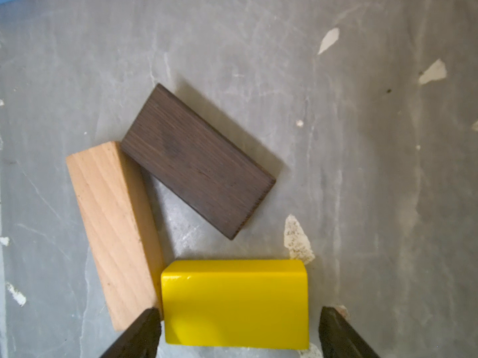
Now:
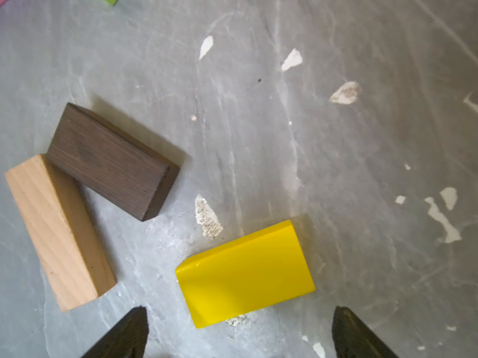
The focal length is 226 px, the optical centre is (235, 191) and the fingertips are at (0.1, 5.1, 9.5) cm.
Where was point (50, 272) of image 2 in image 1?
[106, 283]
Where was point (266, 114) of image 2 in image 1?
[391, 133]
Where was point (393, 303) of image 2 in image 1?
out of view
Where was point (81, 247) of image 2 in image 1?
[148, 260]
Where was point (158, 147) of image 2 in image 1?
[251, 151]
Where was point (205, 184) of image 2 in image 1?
[301, 203]
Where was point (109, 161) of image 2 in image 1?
[202, 162]
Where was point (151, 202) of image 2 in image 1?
[245, 219]
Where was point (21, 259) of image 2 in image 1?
[63, 256]
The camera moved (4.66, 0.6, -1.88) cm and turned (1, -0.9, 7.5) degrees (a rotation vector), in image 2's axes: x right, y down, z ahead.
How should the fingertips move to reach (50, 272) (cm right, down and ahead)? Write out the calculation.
Match in image 1: (106, 283)
Lens distortion: small
With the camera's turn undone = (106, 283) rotated by (-1, 0.9, -7.5) degrees = (123, 303)
Shift in x = 123 − 50 = 73 px
Pixels from centre = 123 − 235 = -112 px
Depth = (focal length × move right − pixels from centre × move ahead) ÷ shift = (226 × 4.66 − (-112) × (-1.88)) ÷ 73 = (1053.16 − 210.56) ÷ 73 = 842.6 ÷ 73 = 11.5 cm
Right of the camera ≈ -9.5 cm
Down from the camera ≈ 3.9 cm
From the fingertips = (right, down, depth) − fingertips = (-9.5, 3.9, 11.5) − (0.1, 5.1, 9.5) = (-9.6, -1.2, 2.0) cm
If I closed now, would that point be between the fingertips? no
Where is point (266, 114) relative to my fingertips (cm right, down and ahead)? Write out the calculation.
Match in image 1: (391, 133)
Lens distortion: small
With the camera's turn undone = (391, 133) rotated by (-1, 0.9, -7.5) degrees = (387, 116)
Shift in x = 387 − 266 = 121 px
Pixels from centre = 387 − 235 = 152 px
Depth = (focal length × move right − pixels from centre × move ahead) ÷ shift = (226 × 4.66 − 152 × (-1.88)) ÷ 121 = (1053.16 − (-285.76)) ÷ 121 = 1338.92 ÷ 121 = 11.1 cm
Right of the camera ≈ 1.6 cm
Down from the camera ≈ -3.5 cm
From the fingertips = (right, down, depth) − fingertips = (1.6, -3.5, 11.1) − (0.1, 5.1, 9.5) = (1.5, -8.6, 1.6) cm
If I closed now, would that point be between the fingertips? no
